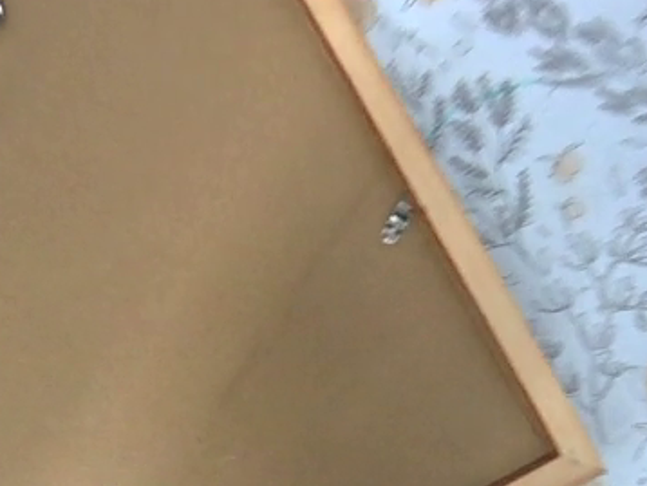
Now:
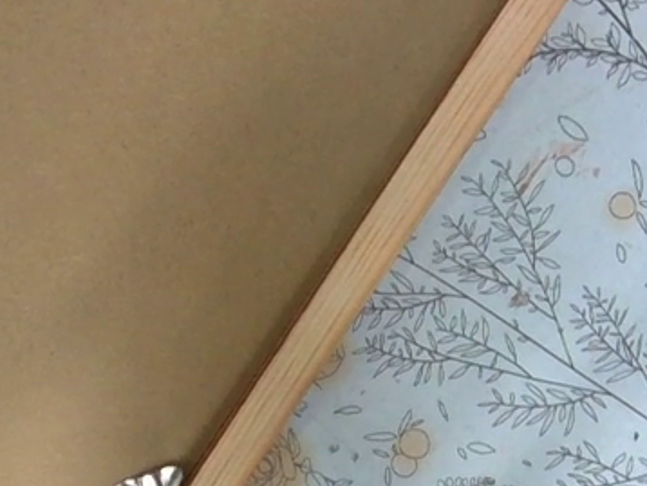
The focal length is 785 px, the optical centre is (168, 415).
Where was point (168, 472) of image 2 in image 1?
out of view
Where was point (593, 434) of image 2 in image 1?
out of view
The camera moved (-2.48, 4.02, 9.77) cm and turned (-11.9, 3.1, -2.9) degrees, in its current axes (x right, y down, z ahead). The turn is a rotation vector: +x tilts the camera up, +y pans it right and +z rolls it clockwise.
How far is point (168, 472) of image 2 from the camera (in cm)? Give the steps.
In image 1: out of view, so can't triangulate
Estimated depth ≈ 24.4 cm
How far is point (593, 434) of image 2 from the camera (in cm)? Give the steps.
In image 1: out of view, so can't triangulate
Estimated depth ≈ 25.2 cm
